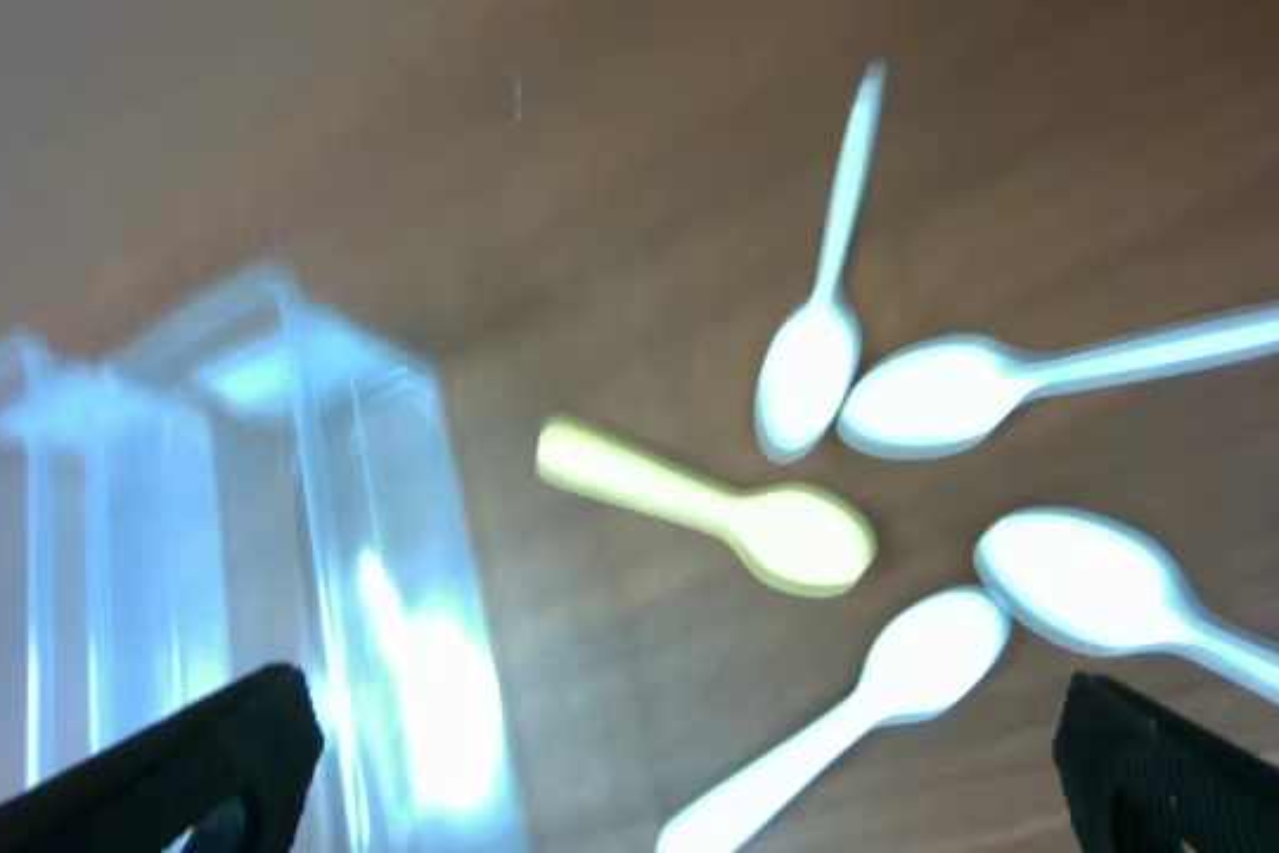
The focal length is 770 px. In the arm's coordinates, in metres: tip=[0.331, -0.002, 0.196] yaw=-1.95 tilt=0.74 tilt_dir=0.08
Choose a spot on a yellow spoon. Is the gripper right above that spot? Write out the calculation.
Yellow spoon: pixel (799, 534)
Where the gripper would land: (898, 638)
Error right in the image: about -0.036 m
Error up in the image: about 0.038 m
Image right, in the arm's axes = (cos(yaw), sin(yaw)) = (cos(-1.95), sin(-1.95)) = (-0.370, -0.929)
Image up, in the arm's axes = (-sin(yaw), cos(yaw)) = (0.929, -0.370)
Move = error right * image right + error up * image up = -0.036 * (-0.370, -0.929) + 0.038 * (0.929, -0.370) = (0.049, 0.019) m
Goal = tip + move = (0.331, -0.002) + (0.049, 0.019) = (0.380, 0.017) m
Length of the move = sqrt(0.049^2 + 0.019^2) = 0.053 m
Lined up (within 0.02 m)? 0.053 >= 0.02, so no
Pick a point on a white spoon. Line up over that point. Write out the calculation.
White spoon: pixel (936, 650)
Where the gripper would land: (898, 638)
Error right in the image: about 0.013 m
Error up in the image: about -0.003 m
Image right, in the arm's axes = (cos(yaw), sin(yaw)) = (cos(-1.95), sin(-1.95)) = (-0.370, -0.929)
Image up, in the arm's axes = (-sin(yaw), cos(yaw)) = (0.929, -0.370)
Move = error right * image right + error up * image up = 0.013 * (-0.370, -0.929) + (-0.003) * (0.929, -0.370) = (-0.008, -0.011) m
Goal = tip + move = (0.331, -0.002) + (-0.008, -0.011) = (0.323, -0.013) m
Length of the move = sqrt((-0.008)^2 + (-0.011)^2) = 0.014 m
Already lined up (within 0.02 m)? 0.014 < 0.02, so yes
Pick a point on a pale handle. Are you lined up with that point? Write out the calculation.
Pale handle: pixel (1216, 342)
Where the gripper would land: (898, 638)
Error right in the image: about 0.111 m
Error up in the image: about 0.101 m
Image right, in the arm's axes = (cos(yaw), sin(yaw)) = (cos(-1.95), sin(-1.95)) = (-0.370, -0.929)
Image up, in the arm's axes = (-sin(yaw), cos(yaw)) = (0.929, -0.370)
Move = error right * image right + error up * image up = 0.111 * (-0.370, -0.929) + 0.101 * (0.929, -0.370) = (0.053, -0.140) m
Goal = tip + move = (0.331, -0.002) + (0.053, -0.140) = (0.384, -0.142) m
Length of the move = sqrt(0.053^2 + (-0.140)^2) = 0.150 m
Lined up (within 0.02 m)? 0.150 >= 0.02, so no
